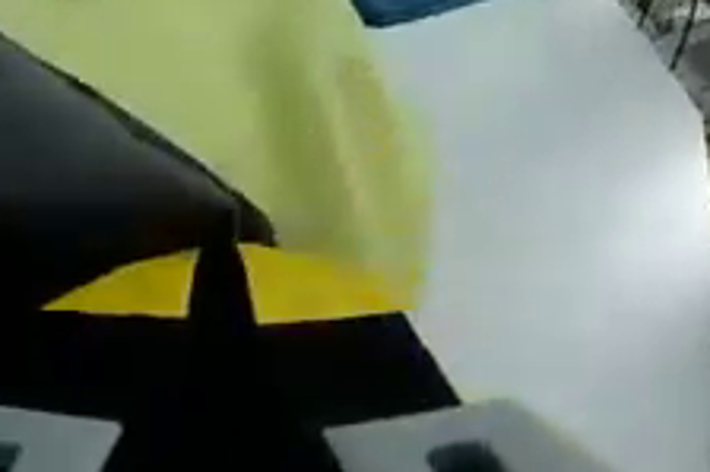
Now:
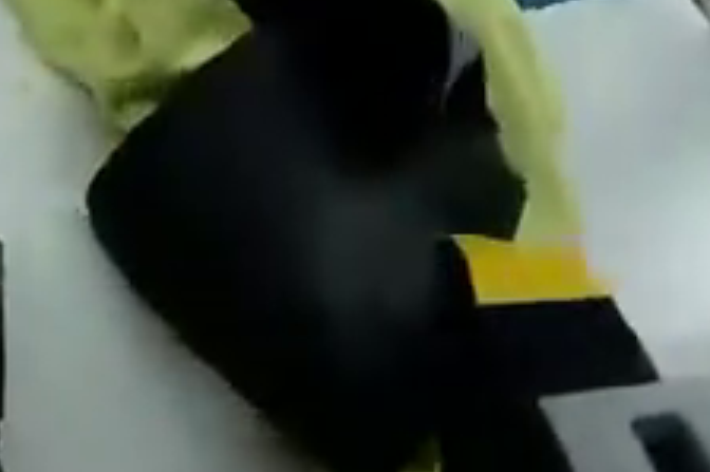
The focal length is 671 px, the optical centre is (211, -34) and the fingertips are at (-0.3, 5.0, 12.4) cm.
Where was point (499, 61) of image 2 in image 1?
[303, 110]
